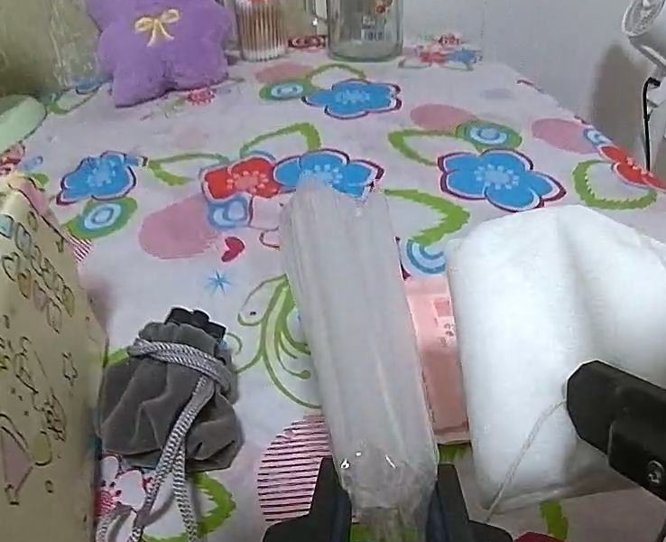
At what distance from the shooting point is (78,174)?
405mm

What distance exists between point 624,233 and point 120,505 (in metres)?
0.19

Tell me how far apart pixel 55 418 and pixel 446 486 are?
0.13m

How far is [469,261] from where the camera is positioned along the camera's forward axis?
0.14 meters

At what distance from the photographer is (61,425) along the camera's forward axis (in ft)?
0.56

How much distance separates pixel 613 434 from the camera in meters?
0.09

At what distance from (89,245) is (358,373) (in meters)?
0.26

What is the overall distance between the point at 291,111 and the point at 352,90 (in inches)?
2.63

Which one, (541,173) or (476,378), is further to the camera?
(541,173)

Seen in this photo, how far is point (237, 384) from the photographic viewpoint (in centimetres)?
23.1

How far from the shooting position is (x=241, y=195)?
13.54 inches

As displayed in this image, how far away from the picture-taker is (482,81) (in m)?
0.49

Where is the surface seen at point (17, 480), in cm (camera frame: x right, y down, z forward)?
(-8.8, 5.4, 12.7)

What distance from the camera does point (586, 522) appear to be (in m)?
0.17

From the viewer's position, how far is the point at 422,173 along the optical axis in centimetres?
35.5

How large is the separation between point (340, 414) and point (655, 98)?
0.73 m

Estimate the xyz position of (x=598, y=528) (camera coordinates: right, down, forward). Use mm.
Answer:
(93, 89, 163)

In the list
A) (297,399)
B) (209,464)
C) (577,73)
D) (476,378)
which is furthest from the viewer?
(577,73)

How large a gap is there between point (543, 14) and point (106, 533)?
0.80 m

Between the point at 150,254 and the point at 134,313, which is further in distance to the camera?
the point at 150,254

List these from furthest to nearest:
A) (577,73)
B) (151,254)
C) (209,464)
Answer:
(577,73), (151,254), (209,464)

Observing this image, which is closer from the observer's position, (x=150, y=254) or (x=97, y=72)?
(x=150, y=254)

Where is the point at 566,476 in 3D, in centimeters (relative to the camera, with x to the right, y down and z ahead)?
(5.3, 4.6, 11.3)
